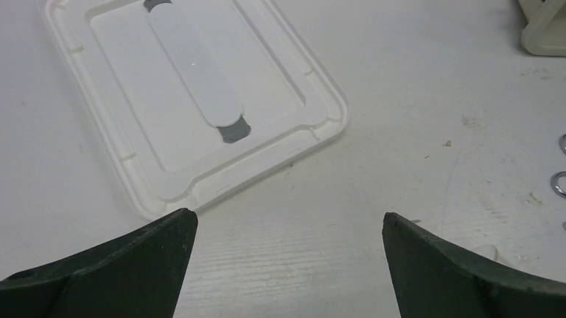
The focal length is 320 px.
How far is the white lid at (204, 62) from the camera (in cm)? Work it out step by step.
True span ~ 22.0 cm
Edges: (93, 116), (288, 23)
Span in pixels = sqrt((288 - 93)**2 + (116 - 23)**2) = 216 px
Depth = focal length * true span / span in pixels = 320 * 22.0 / 216 = 32.6 cm
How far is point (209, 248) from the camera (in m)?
0.271
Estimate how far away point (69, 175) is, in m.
0.284
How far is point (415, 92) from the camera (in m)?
0.341
